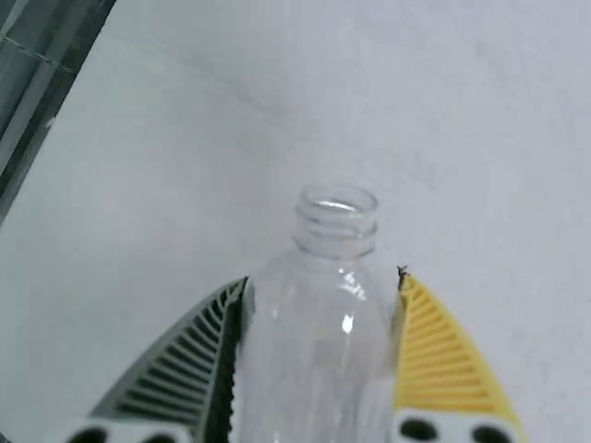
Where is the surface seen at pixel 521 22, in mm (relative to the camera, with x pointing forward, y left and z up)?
(223, -120, 108)

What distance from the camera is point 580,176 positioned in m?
0.214

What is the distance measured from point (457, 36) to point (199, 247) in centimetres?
19.3

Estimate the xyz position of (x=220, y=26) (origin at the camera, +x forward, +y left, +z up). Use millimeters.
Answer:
(265, 48, 126)

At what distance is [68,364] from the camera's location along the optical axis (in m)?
0.285

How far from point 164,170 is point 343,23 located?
142 millimetres

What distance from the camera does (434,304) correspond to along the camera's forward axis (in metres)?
0.113

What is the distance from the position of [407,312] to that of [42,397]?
289 mm

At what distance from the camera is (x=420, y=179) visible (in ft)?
0.761

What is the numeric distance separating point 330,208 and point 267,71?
95mm

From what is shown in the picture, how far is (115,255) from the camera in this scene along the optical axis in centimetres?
27.8

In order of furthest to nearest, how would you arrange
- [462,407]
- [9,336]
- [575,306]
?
[9,336], [575,306], [462,407]

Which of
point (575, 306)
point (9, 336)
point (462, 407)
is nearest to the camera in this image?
point (462, 407)

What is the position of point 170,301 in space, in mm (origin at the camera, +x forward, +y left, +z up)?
(267, 80, -48)

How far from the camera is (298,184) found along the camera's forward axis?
0.249 metres

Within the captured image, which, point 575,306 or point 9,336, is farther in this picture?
point 9,336

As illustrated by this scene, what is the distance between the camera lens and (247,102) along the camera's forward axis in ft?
0.848

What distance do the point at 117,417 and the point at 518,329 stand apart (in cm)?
20.4

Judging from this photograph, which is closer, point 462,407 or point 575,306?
point 462,407

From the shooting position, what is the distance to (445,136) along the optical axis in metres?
0.230

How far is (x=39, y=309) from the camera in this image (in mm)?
292

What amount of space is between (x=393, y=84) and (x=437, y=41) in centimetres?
3.2
